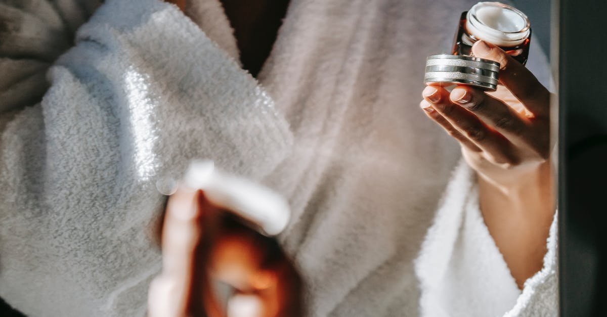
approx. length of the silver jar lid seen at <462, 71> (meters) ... 0.060
